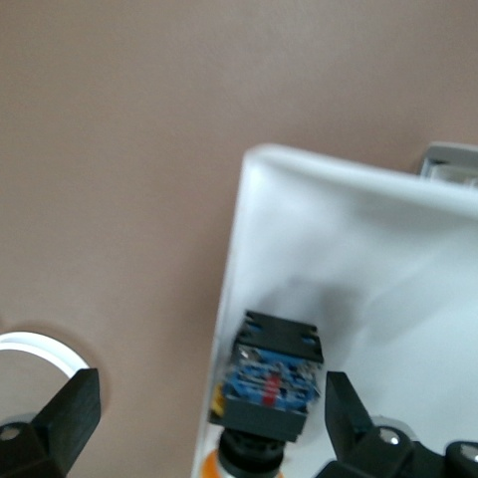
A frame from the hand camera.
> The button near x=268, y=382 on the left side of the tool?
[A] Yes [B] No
[B]
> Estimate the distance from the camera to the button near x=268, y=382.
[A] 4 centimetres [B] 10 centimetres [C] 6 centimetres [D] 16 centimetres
[D]
